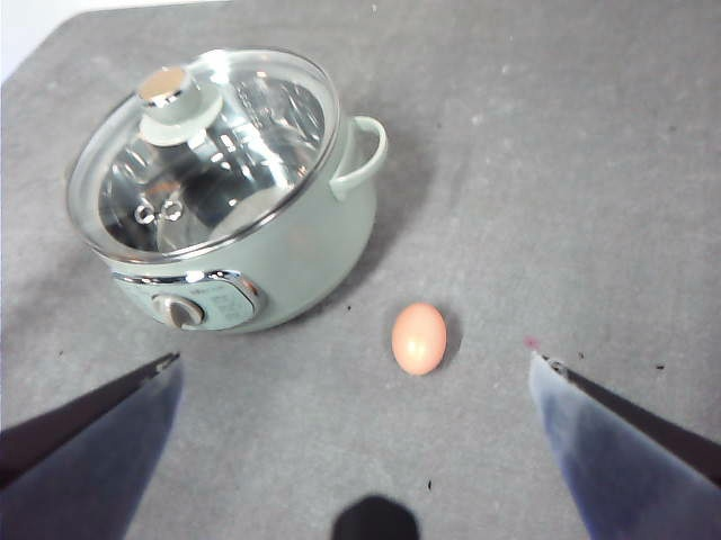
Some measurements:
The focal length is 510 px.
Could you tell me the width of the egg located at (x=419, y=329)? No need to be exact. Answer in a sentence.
Measured across, the egg located at (x=419, y=329) comes to 0.04 meters.
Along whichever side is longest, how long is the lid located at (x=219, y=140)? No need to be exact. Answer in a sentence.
The object referred to as the lid located at (x=219, y=140) is roughly 0.23 meters long.
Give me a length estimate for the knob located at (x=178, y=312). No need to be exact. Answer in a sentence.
From one end to the other, the knob located at (x=178, y=312) is roughly 0.04 meters.
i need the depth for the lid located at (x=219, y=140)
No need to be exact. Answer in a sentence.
The estimated depth of the lid located at (x=219, y=140) from the camera is 0.48 meters.
